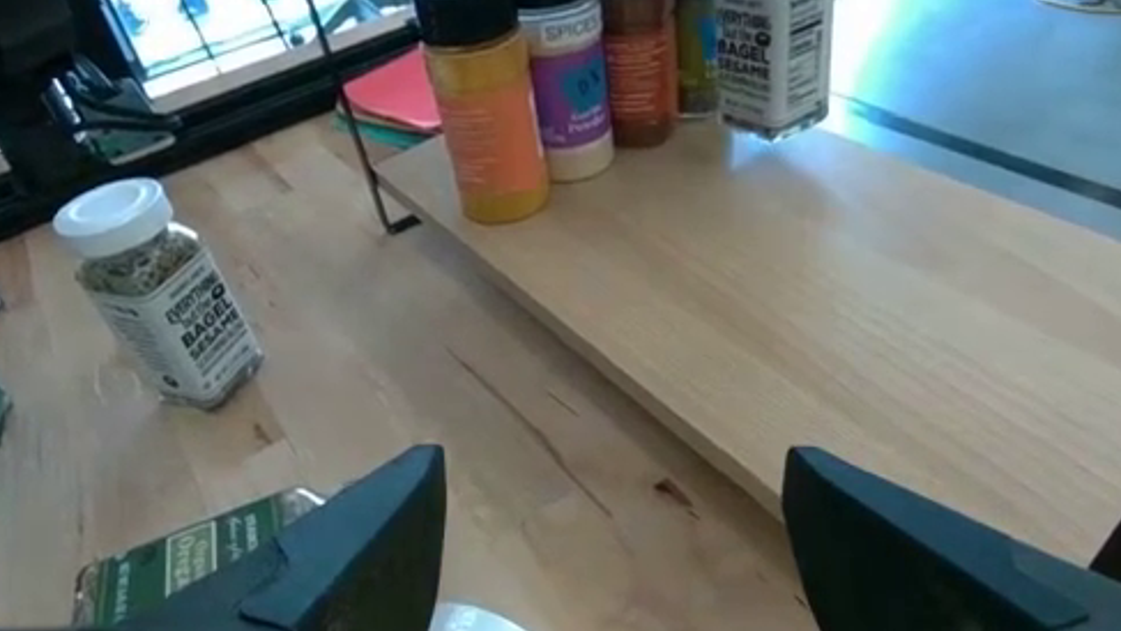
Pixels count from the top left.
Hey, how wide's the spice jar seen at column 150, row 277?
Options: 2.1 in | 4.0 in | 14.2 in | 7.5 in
2.1 in
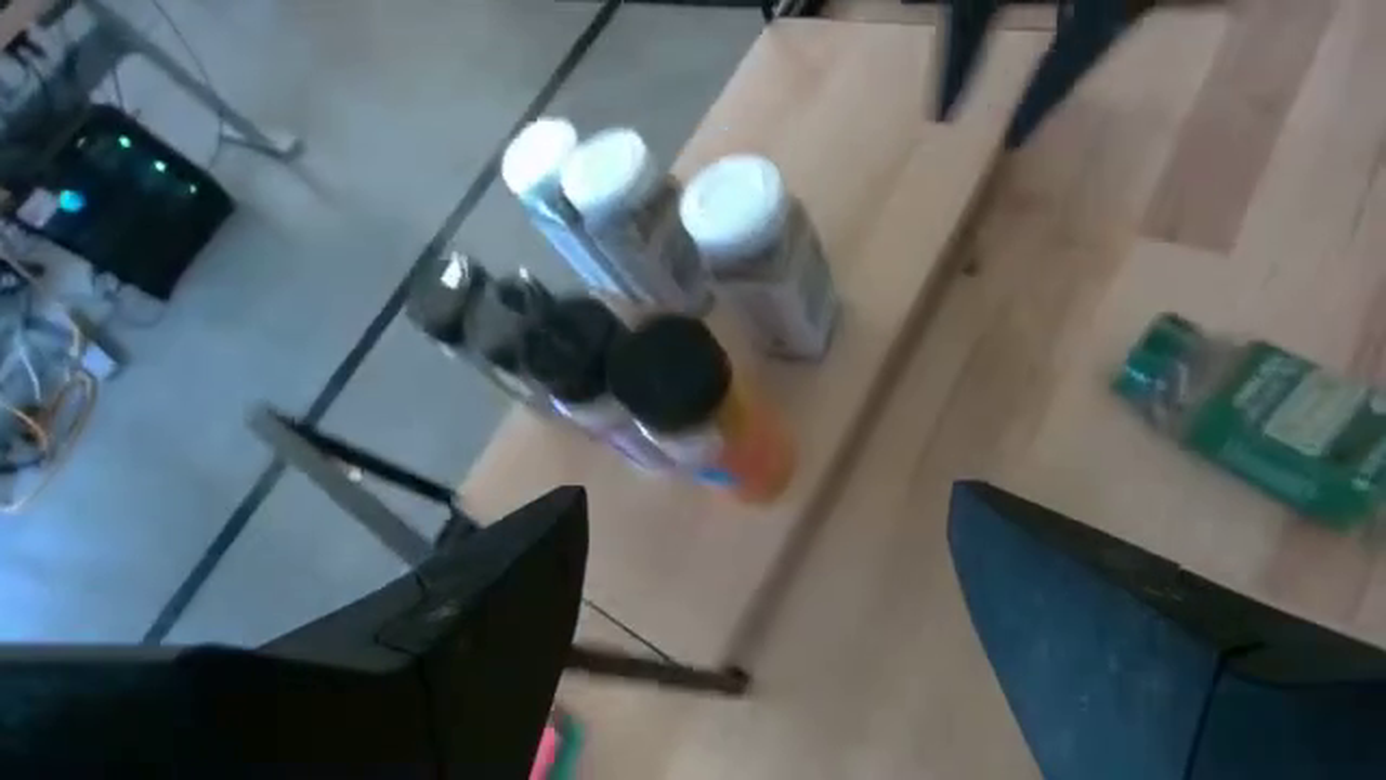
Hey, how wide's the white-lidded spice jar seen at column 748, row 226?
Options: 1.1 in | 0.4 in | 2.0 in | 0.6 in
2.0 in
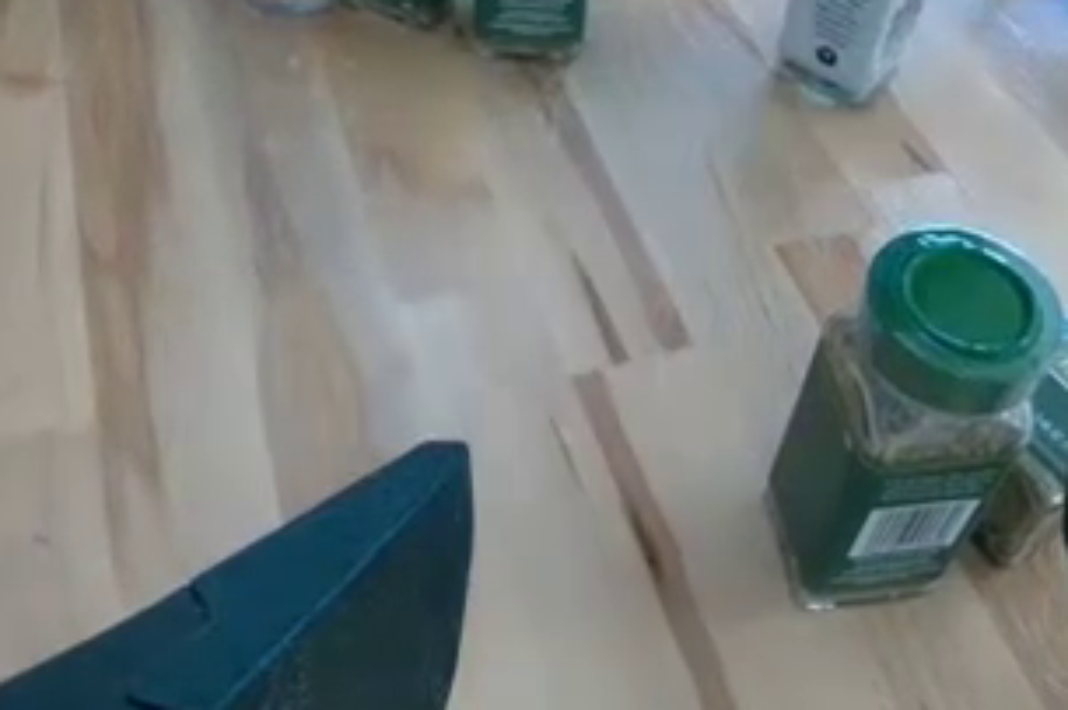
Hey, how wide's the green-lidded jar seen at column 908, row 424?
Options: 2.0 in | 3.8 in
2.0 in
